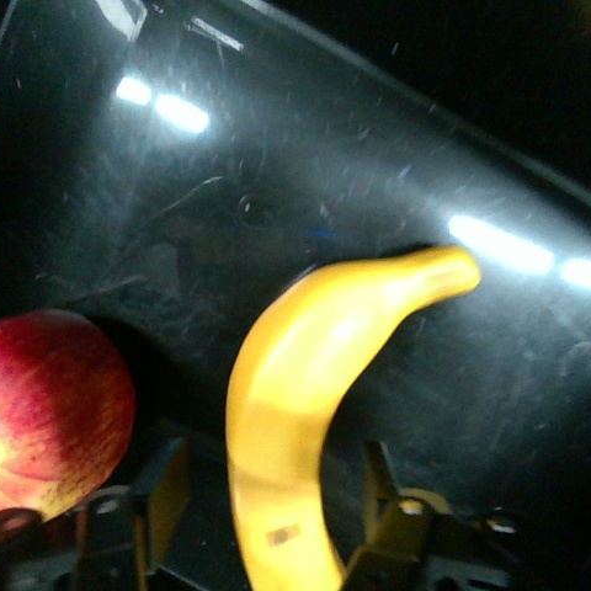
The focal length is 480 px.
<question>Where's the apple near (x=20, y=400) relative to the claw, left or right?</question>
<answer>The answer is left.</answer>
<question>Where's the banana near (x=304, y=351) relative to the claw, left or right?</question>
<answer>The answer is right.</answer>
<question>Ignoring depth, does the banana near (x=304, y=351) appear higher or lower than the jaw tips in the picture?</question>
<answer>The banana near (x=304, y=351) is higher in the picture.</answer>
